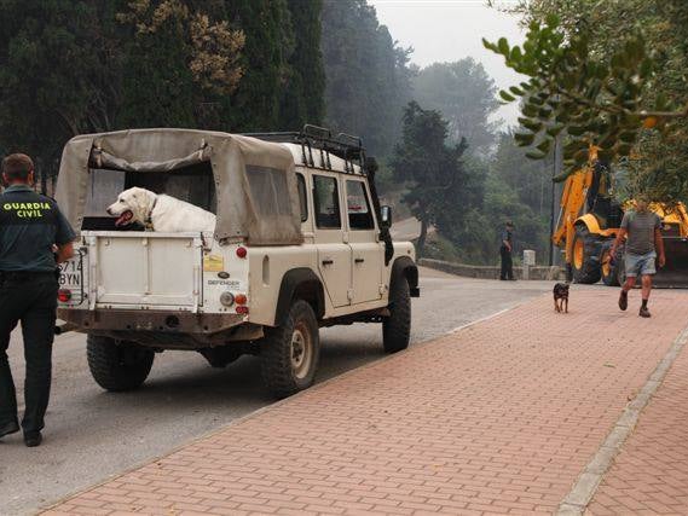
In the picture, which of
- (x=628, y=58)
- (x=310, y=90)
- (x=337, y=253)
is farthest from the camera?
(x=310, y=90)

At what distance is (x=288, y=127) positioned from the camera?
32819 mm

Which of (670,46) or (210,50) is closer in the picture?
(670,46)

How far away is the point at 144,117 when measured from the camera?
24987 millimetres

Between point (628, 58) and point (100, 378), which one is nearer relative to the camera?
point (628, 58)

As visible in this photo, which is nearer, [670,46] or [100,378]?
[670,46]

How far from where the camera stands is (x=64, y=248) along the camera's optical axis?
6804 mm

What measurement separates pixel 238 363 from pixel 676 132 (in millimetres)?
6276

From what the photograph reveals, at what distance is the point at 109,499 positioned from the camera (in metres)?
4.95

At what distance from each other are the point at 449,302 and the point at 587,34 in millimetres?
14399

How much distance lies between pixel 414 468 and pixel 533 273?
1225 inches

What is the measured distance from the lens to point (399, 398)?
7721mm

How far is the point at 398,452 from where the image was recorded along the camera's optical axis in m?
5.94

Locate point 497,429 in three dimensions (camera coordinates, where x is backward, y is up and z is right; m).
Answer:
(-6.64, -1.27, 1.13)

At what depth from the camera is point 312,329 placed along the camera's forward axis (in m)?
8.31

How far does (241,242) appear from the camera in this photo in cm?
725

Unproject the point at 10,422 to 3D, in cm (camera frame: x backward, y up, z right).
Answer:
(-662, -121, -245)

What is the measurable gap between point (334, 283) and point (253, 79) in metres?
18.9

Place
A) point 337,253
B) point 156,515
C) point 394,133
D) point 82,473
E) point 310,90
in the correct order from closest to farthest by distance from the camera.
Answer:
1. point 156,515
2. point 82,473
3. point 337,253
4. point 310,90
5. point 394,133

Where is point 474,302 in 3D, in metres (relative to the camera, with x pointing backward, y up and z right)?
(-17.48, -0.87, 2.53)

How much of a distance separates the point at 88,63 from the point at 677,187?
861 inches

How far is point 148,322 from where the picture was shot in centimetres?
738

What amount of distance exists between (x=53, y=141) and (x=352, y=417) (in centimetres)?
2238
